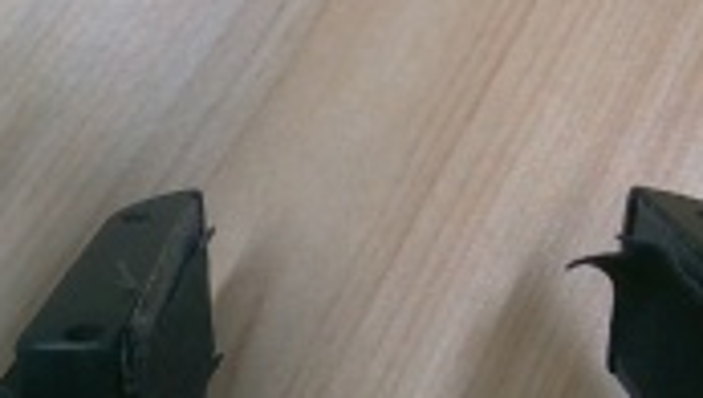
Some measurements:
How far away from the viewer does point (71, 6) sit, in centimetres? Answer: 12 centimetres.
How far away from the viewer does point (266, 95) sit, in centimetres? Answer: 12 centimetres.
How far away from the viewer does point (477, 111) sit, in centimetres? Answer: 12 centimetres.
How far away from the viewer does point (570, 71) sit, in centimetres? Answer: 13 centimetres.
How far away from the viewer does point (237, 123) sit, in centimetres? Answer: 12 centimetres.
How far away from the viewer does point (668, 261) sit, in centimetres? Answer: 9 centimetres.
